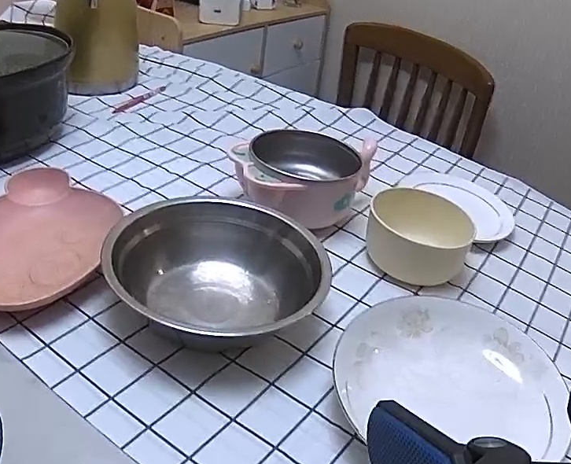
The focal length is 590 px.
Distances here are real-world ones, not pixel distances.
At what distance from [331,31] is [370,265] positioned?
111.5 centimetres

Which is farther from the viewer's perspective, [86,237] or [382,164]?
[382,164]

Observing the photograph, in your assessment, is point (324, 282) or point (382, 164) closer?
point (324, 282)

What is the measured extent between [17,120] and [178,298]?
31.0 cm

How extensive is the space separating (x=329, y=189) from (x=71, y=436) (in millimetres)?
338

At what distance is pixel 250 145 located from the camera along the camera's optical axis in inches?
24.27

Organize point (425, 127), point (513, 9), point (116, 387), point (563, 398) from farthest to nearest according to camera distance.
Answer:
1. point (425, 127)
2. point (513, 9)
3. point (563, 398)
4. point (116, 387)

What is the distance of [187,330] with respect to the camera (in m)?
0.403

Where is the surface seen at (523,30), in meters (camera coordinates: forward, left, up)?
(1.268, -0.576, 0.474)

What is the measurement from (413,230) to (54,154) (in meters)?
0.438

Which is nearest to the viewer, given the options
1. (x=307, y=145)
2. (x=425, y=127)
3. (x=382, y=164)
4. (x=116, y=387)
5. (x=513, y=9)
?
(x=116, y=387)

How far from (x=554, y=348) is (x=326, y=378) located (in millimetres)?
245

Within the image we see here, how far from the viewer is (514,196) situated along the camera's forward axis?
2.585 ft

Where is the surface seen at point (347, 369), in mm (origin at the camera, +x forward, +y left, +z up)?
(437, -48, -102)

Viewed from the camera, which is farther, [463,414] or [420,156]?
[420,156]

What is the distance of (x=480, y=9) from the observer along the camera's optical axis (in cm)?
130.7

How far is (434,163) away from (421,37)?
0.684 meters

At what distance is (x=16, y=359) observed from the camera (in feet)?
1.356

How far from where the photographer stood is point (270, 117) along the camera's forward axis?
0.861 m

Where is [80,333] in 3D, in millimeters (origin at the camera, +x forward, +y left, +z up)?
(451, 164, -81)

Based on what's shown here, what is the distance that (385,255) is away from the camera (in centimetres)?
56.4

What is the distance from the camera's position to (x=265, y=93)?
944 millimetres

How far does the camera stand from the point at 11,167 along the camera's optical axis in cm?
65.4
